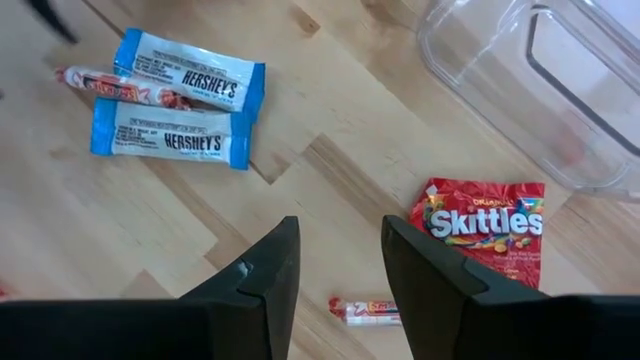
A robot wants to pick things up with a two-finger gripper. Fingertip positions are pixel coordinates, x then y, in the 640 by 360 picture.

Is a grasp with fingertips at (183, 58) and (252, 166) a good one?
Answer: No

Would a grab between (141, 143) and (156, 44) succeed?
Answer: No

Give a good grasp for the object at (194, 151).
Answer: [[150, 173], [168, 21]]

